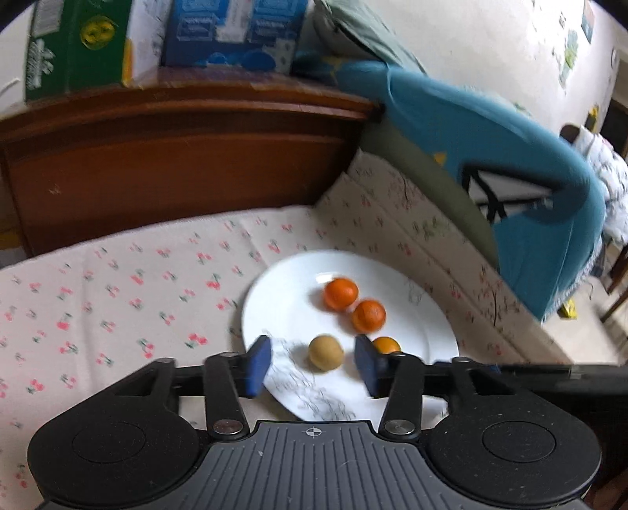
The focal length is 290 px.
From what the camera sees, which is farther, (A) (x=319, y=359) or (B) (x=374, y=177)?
(B) (x=374, y=177)

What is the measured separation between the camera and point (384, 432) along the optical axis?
6.0 centimetres

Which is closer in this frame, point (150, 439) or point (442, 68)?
point (150, 439)

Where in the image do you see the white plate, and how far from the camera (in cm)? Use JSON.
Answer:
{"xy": [275, 298], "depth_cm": 26.5}

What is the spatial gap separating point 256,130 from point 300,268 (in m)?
0.165

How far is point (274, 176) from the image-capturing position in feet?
1.175

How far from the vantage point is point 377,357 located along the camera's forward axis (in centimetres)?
11.4

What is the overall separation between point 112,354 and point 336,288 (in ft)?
0.675

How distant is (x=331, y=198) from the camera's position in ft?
1.285

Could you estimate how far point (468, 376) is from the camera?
81 millimetres

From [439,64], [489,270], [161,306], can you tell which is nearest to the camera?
[161,306]

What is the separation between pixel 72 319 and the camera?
0.192 metres

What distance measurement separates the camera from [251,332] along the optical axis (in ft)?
0.745

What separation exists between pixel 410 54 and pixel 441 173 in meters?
0.279

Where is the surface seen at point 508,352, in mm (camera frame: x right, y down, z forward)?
(209, 88, 258)

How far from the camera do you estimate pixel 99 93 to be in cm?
17.1

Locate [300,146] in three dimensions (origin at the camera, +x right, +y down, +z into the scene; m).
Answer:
(-0.019, -0.157, 0.344)

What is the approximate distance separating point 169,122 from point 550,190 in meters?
0.370
